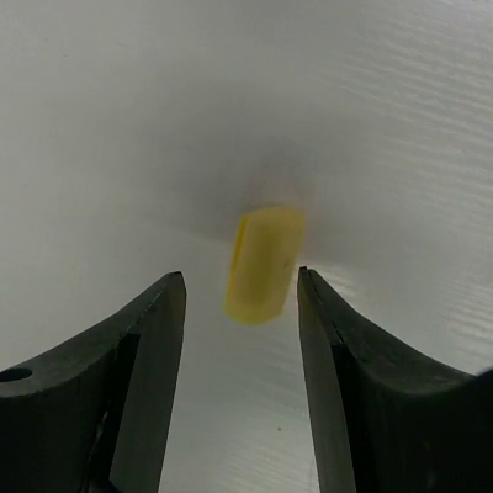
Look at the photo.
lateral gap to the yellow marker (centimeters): right by 1
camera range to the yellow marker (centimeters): 16
